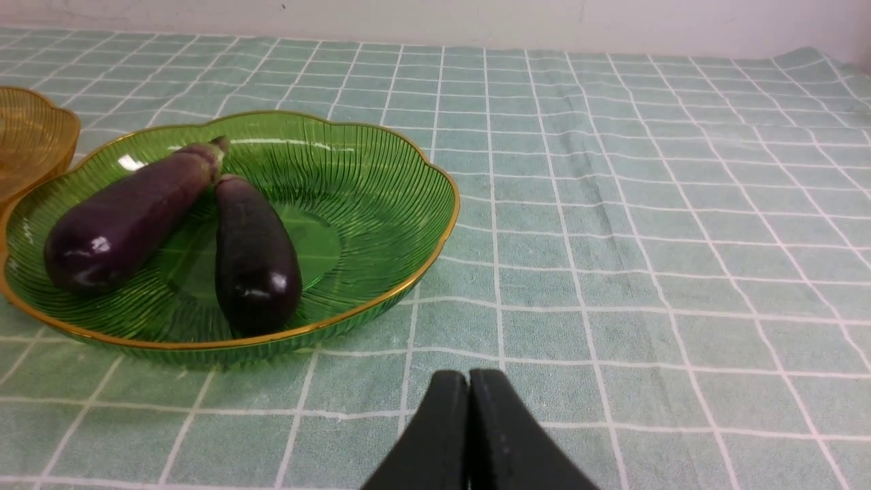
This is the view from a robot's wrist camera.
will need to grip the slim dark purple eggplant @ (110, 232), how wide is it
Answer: 4.6 centimetres
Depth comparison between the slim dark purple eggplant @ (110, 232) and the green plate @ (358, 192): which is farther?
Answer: The green plate
